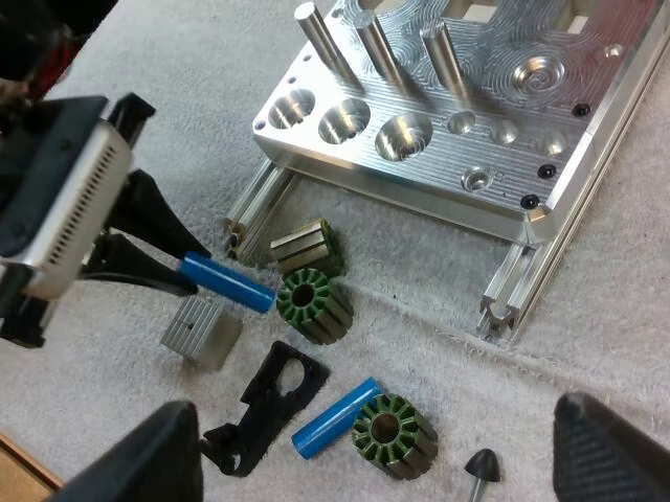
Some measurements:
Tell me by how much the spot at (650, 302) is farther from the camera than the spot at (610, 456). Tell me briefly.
Close to 27.9 centimeters.
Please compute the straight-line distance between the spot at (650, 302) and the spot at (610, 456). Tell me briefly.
Around 31.1 centimeters.
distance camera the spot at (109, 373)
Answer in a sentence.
I'd estimate 50.4 centimeters.
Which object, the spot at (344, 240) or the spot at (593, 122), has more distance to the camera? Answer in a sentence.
The spot at (344, 240) sits farther back.
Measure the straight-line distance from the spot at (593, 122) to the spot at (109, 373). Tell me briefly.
Estimated: 39.2 centimeters.
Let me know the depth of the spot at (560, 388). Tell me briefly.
About 36.4 centimeters.
